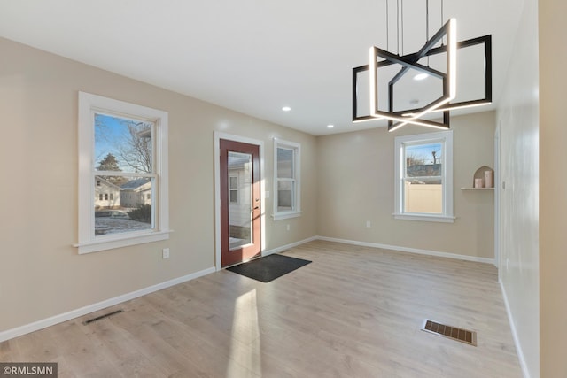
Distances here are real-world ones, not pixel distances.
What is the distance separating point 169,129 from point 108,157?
0.81 meters

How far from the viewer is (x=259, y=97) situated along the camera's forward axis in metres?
3.74

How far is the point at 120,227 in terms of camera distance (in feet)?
10.2

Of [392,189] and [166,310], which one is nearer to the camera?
[166,310]

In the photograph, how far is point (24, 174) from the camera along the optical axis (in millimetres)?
2361

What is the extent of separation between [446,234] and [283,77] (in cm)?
407

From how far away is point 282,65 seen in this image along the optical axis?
277 cm

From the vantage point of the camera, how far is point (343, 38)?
7.41 feet

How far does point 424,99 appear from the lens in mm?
3859

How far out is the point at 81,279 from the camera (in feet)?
8.88

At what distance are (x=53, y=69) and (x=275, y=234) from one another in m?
4.01

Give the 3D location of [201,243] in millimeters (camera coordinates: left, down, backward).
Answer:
(1223, 820, -3887)

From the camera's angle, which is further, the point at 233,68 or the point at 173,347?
the point at 233,68

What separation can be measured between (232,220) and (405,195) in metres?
3.51

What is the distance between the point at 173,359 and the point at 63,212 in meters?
1.81

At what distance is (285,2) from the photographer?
6.00ft

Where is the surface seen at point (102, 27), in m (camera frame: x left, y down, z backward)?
(1.48, -1.31, -2.12)

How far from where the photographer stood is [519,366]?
6.27ft

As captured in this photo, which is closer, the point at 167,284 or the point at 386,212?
the point at 167,284

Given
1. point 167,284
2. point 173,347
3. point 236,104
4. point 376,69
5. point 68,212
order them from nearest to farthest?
point 376,69, point 173,347, point 68,212, point 167,284, point 236,104

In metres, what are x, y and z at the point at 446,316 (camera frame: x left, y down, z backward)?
(-1.66, 1.30, -2.66)

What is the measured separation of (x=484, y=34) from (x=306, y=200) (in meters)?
4.44

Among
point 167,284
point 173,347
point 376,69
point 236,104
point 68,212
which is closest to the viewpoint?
point 376,69
